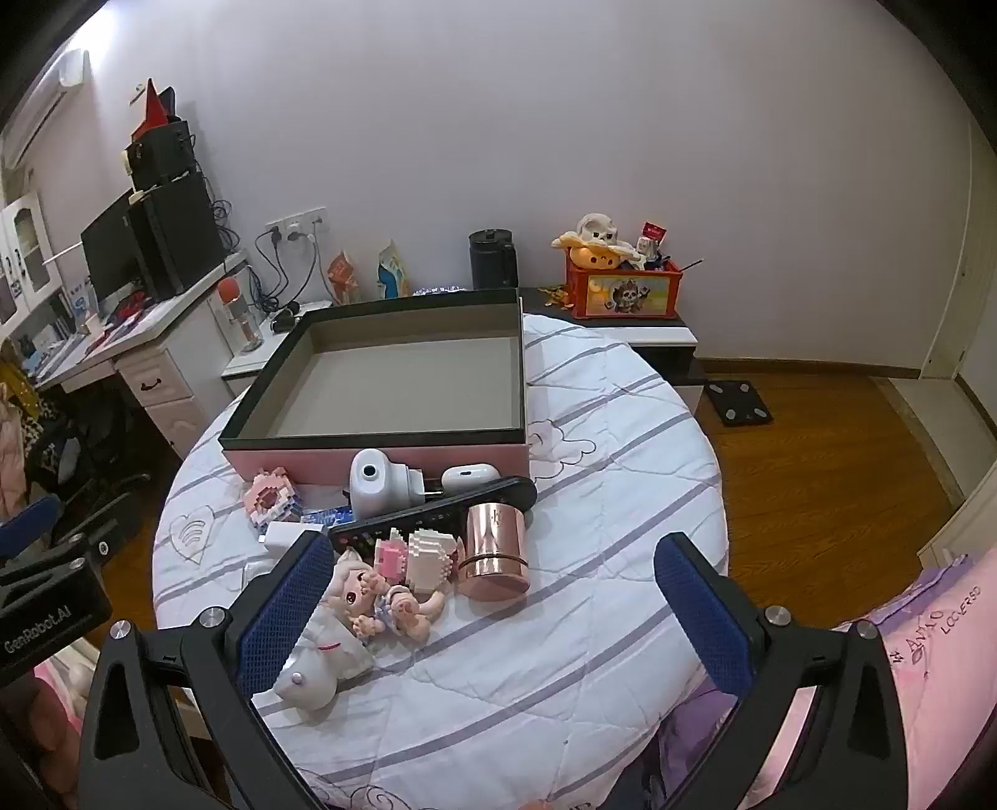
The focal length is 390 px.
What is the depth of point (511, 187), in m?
1.03
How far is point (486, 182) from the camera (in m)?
1.02
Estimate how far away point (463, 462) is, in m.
0.29
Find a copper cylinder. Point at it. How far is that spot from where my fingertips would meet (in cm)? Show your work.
Where the fingertips would meet: at (494, 533), depth ≈ 12.9 cm
Copper cylinder: at (493, 572), depth ≈ 21.7 cm
Ahead = object depth - fingertip depth = 21.7 - 12.9 = 8.8 cm
Right of the fingertips ≈ 0.0 cm
Down from the fingertips ≈ 5.0 cm
Straight-line distance = √(ahead² + right² + down²) = √(8.8² + 0.0² + 5.0²) = 10.1 cm
